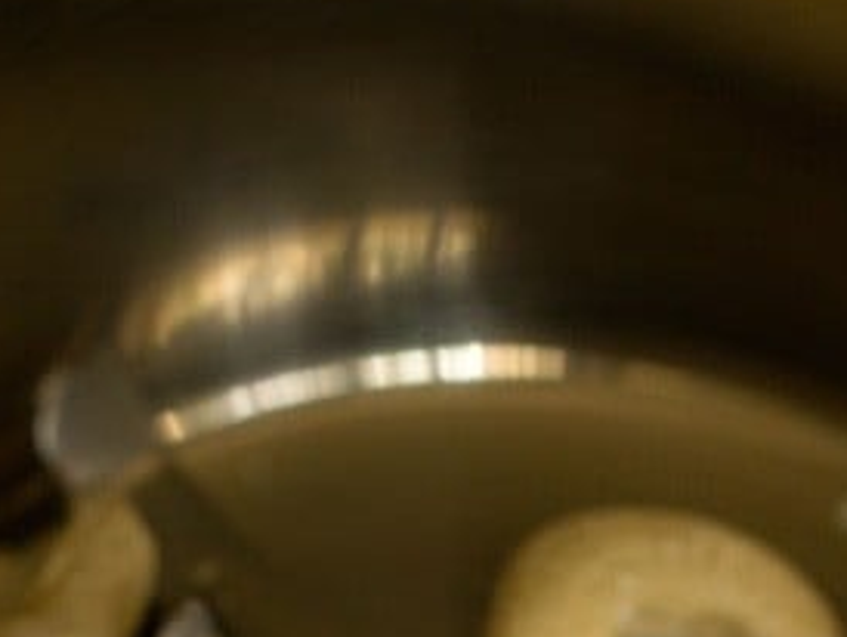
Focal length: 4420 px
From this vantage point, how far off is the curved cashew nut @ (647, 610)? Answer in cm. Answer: about 35.4 cm
